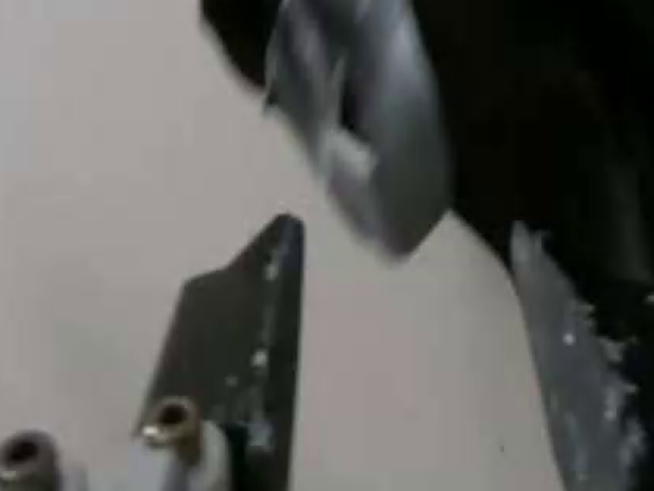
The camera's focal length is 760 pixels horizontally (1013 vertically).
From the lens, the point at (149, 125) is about 58 cm away.
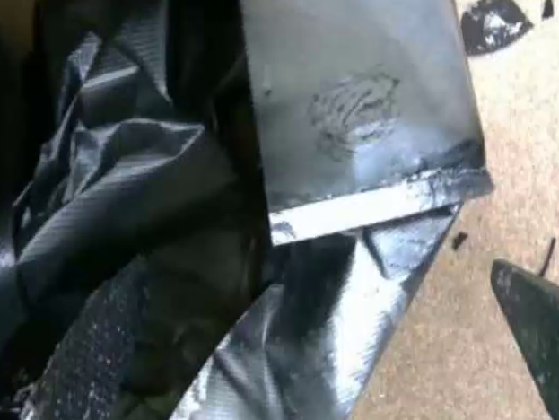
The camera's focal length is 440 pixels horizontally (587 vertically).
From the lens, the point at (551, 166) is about 37 cm away.
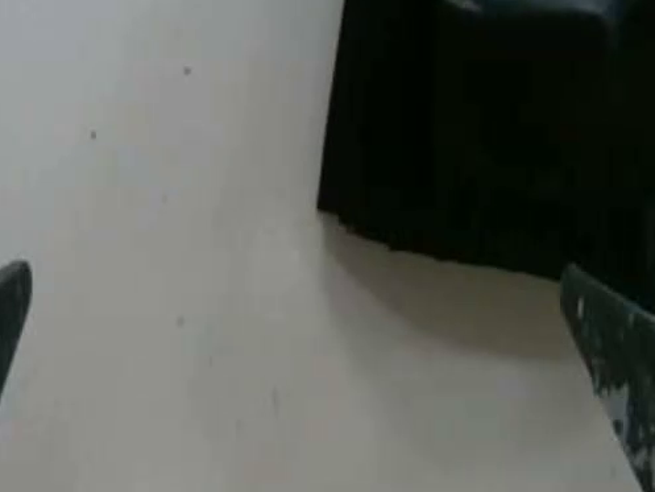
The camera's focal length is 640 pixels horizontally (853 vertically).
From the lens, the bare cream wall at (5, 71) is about 41 cm away.
